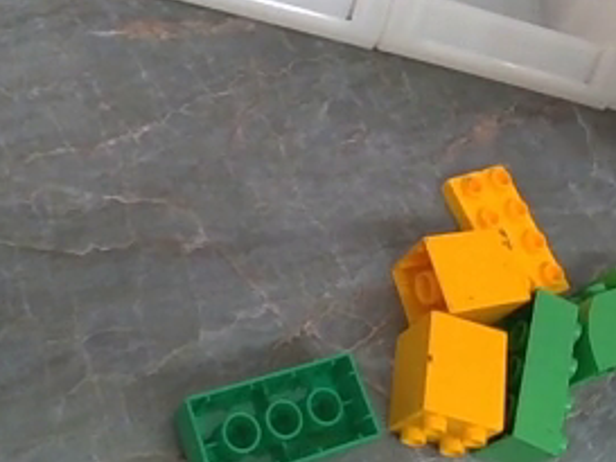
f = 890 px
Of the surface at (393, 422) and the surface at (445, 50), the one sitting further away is the surface at (445, 50).
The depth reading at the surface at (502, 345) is 13.3 in.
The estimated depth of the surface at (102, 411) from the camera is 12.1 in.
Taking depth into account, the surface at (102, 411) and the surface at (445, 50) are 8.3 in apart.
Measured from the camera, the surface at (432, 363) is 12.8 in away.
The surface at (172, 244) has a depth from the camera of 13.5 in.
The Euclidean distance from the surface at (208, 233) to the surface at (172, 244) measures 0.6 in.
